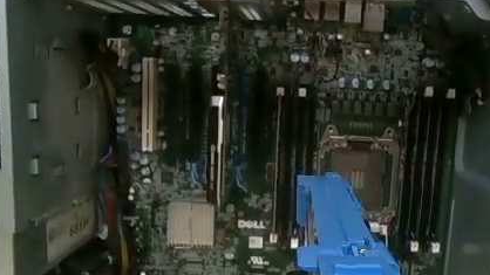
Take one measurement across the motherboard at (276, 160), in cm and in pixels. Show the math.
Physical size ≈ 31.3 cm
Edge pixels: (127, 165), (451, 155)
Size in pixels = √((451 - 127)² + (165 - 155)²) = 324 px
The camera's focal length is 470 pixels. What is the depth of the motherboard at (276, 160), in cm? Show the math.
Distance from the camera = focal length · physical size / size in pixels = 470 · 31.3 / 324 = 45.4 cm
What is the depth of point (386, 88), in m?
0.435
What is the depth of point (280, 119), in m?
0.441
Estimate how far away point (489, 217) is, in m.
0.368
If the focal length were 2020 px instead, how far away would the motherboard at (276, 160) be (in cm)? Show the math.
Distance from the camera = focal length · physical size / size in pixels = 2020 · 31.3 / 324 = 195.1 cm
